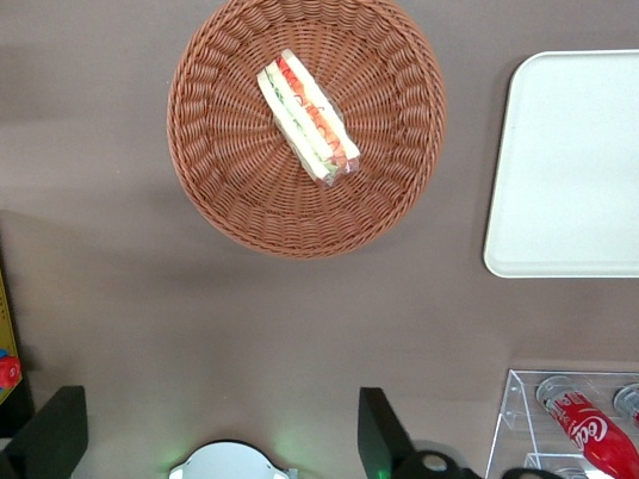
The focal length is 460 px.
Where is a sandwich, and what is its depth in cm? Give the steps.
Position in the image: (308, 118)
Edge pixels: (283, 132), (331, 103)
Span in pixels = √((331 − 283)² + (132 − 103)²) = 56 px
Actual span ≈ 5.3 cm
Distance = focal length × actual span ÷ span in pixels = 460 × 5.3 ÷ 56 = 43.5 cm
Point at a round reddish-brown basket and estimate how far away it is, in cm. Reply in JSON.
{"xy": [234, 180], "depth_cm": 55.6}
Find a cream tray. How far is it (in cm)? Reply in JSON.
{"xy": [568, 168], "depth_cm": 54.1}
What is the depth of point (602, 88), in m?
0.509
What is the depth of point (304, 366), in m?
0.657
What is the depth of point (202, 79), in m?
0.498
